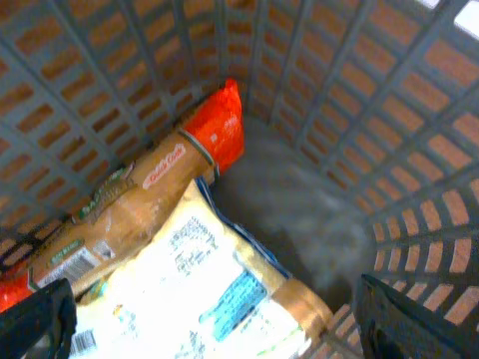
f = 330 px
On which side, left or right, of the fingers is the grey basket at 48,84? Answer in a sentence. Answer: Relative to the end effector, the grey basket at 48,84 falls on the left.
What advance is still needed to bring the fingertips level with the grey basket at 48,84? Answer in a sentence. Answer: The forward offset of the grey basket at 48,84 from the gripper's fingertips along the approach axis is 0.140 m.
